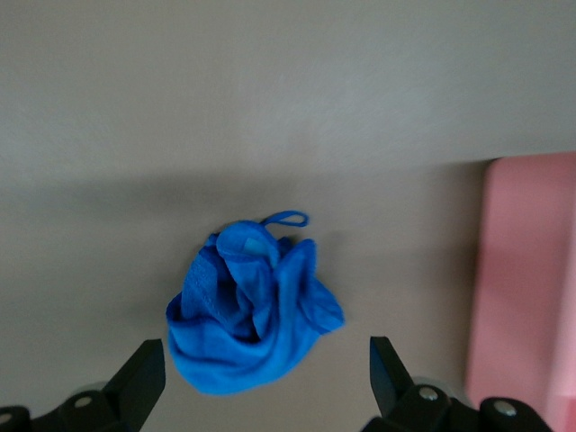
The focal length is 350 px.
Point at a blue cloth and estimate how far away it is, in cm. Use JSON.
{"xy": [250, 310], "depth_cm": 25.3}
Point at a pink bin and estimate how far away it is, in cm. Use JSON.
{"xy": [523, 337], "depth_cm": 23.4}
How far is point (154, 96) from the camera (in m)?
0.249
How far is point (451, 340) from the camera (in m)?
0.298
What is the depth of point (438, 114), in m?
0.261
